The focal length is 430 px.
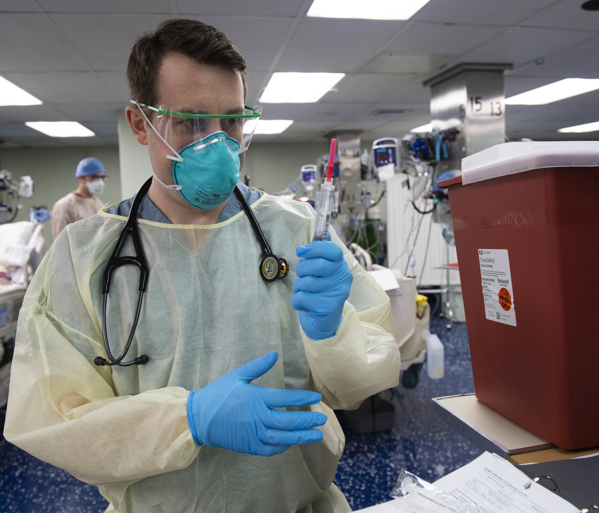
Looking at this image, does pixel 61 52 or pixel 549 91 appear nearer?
pixel 61 52

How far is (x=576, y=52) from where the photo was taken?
3504 millimetres

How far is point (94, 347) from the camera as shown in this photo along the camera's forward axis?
2.81 feet

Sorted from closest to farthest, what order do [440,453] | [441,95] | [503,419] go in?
[503,419] < [440,453] < [441,95]

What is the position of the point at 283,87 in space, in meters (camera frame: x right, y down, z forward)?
(-0.16, -1.67, 4.23)

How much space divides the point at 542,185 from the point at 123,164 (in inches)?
205

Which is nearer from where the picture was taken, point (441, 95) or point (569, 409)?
point (569, 409)

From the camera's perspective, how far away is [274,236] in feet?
3.31

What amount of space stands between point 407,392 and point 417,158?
1.86 metres

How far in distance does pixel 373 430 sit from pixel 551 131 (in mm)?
6767

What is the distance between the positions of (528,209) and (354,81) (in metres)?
3.80

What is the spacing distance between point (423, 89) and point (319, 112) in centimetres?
133

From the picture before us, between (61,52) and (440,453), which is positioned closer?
(440,453)

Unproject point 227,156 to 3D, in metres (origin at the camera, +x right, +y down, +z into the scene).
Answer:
(-0.15, -0.21, 0.89)

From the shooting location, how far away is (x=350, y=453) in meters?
2.30

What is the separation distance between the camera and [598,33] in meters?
3.08

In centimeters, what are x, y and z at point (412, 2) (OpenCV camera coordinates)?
(67, -152, 257)

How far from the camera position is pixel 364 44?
10.4 feet

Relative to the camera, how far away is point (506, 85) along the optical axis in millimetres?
4406

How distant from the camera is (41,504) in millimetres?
1958

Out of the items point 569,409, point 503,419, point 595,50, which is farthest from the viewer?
point 595,50

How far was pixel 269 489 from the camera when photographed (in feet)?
2.88

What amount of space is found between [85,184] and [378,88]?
9.87 ft
